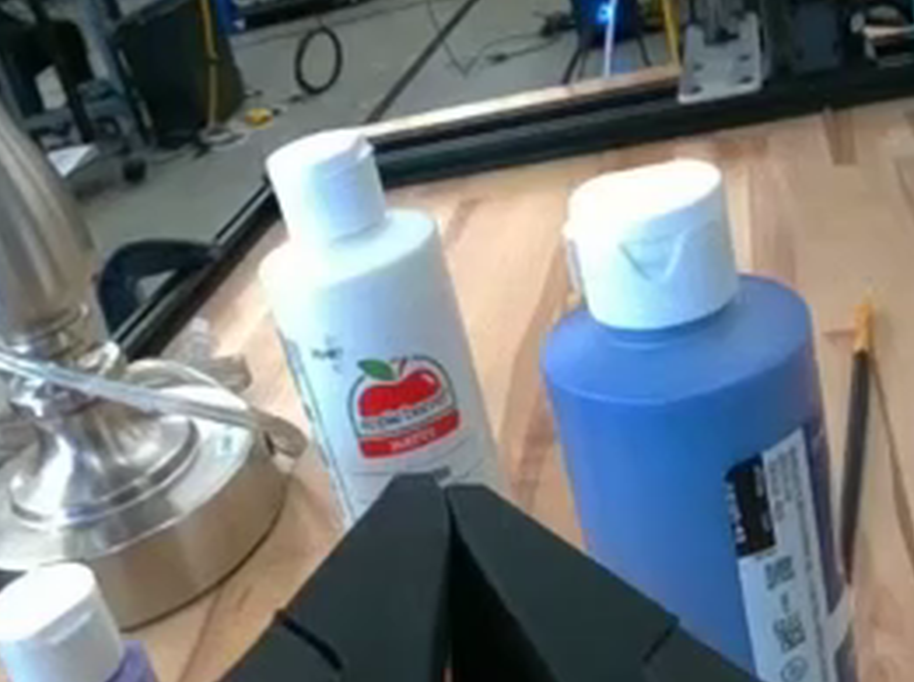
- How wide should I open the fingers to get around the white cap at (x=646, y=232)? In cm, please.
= 3.0
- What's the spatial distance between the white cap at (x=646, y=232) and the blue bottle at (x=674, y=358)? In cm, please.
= 2.4
